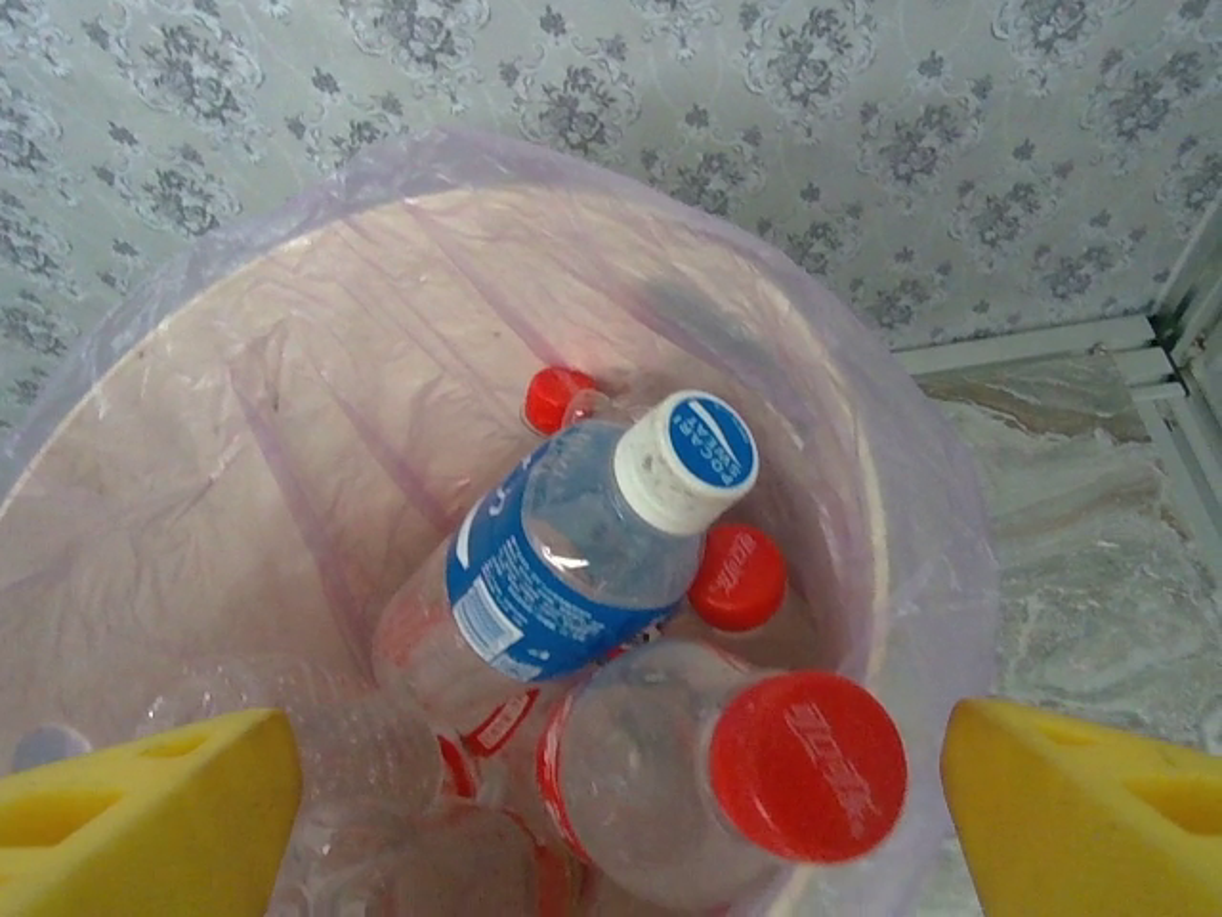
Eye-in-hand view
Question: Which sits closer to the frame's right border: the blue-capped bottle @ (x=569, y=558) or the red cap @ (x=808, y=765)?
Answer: the red cap

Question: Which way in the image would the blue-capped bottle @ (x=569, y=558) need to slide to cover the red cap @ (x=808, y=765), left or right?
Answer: right

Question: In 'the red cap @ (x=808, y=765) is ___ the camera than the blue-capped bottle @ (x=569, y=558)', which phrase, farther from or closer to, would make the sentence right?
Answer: closer to

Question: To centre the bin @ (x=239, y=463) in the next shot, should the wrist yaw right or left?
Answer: left

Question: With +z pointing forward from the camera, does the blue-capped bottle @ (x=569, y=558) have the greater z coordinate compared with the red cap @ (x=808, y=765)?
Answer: yes

